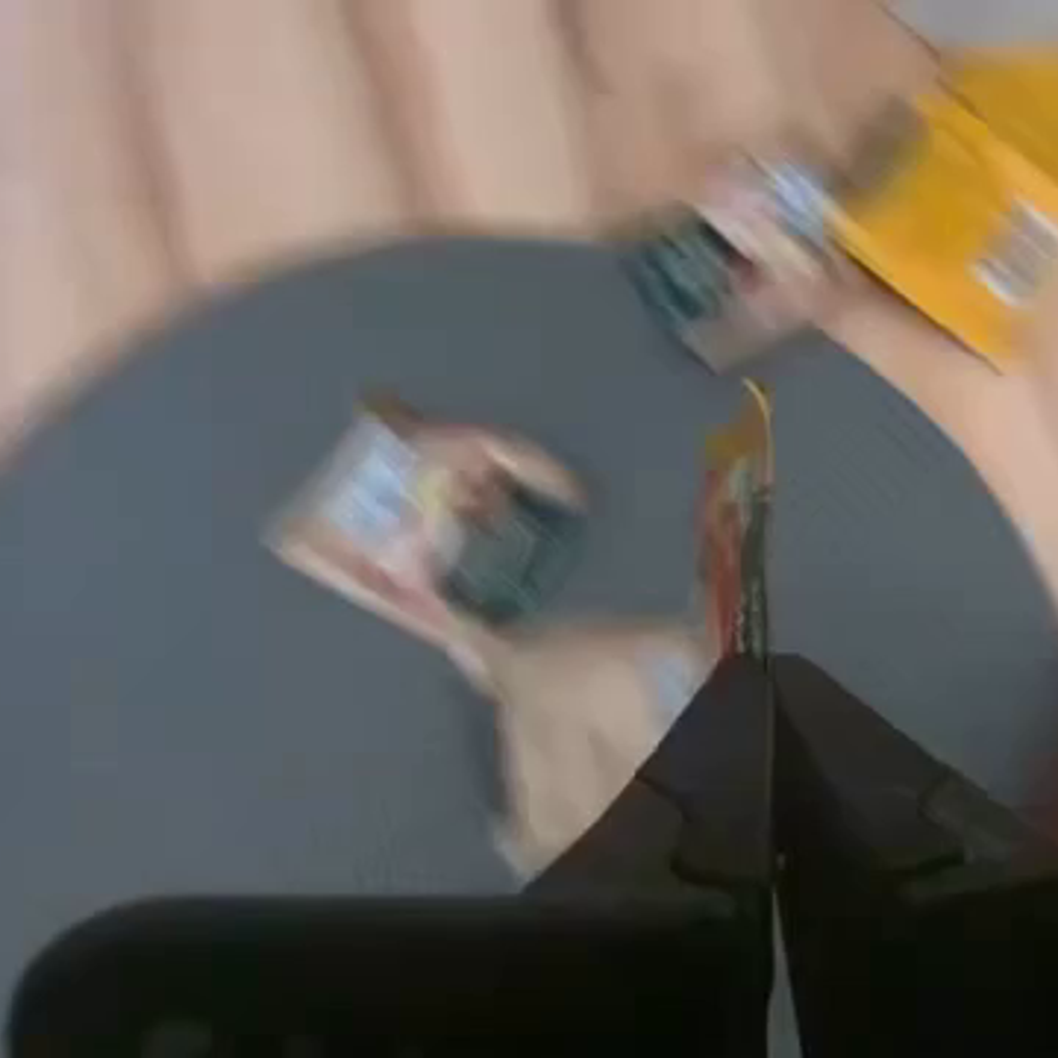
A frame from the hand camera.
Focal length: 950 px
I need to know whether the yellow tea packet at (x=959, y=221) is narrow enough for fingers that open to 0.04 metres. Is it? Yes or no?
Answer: no
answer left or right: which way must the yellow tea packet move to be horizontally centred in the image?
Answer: left
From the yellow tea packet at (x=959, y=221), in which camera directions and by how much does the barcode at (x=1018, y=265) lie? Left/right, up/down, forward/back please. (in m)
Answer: right 0.018 metres / down 0.014 metres / back 0.001 metres
